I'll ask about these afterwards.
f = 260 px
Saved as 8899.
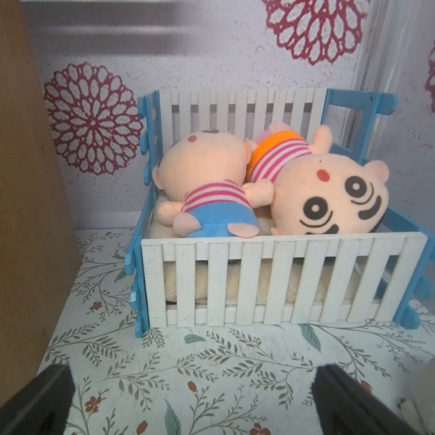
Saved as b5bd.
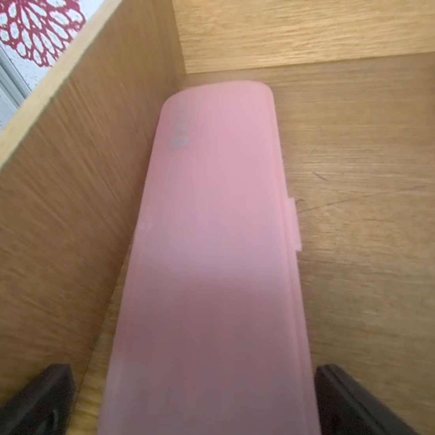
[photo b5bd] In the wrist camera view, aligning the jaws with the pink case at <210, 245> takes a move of 0.3 inches right and 1.3 inches up.
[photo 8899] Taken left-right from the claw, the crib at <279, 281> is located 3.4 inches right.
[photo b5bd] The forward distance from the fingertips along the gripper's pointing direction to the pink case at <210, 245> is 1.5 inches.
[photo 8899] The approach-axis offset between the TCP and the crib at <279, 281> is 6.1 inches.
